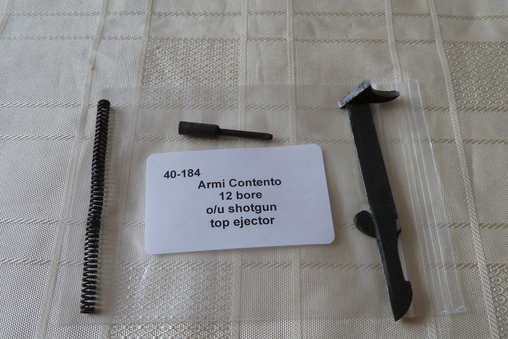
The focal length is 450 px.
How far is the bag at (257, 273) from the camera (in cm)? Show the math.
Edges: (55, 232), (448, 224)
Actual span ~ 13.9 cm
Span in pixels = sqrt((448 - 55)**2 + (232 - 224)**2) = 393 px
Distance from the camera = focal length * actual span / span in pixels = 450 * 13.9 / 393 = 15.9 cm
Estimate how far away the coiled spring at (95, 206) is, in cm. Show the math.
Edges: (103, 99), (87, 313)
Actual span ~ 7.4 cm
Span in pixels = sqrt((103 - 87)**2 + (313 - 99)**2) = 215 px
Distance from the camera = focal length * actual span / span in pixels = 450 * 7.4 / 215 = 15.5 cm
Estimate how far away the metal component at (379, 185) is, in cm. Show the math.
Edges: (380, 90), (395, 320)
Actual span ~ 7.6 cm
Span in pixels = sqrt((395 - 380)**2 + (320 - 90)**2) = 230 px
Distance from the camera = focal length * actual span / span in pixels = 450 * 7.6 / 230 = 14.9 cm
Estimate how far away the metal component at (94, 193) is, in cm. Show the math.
Edges: (103, 100), (87, 313)
Actual span ~ 7.4 cm
Span in pixels = sqrt((103 - 87)**2 + (313 - 100)**2) = 214 px
Distance from the camera = focal length * actual span / span in pixels = 450 * 7.4 / 214 = 15.6 cm
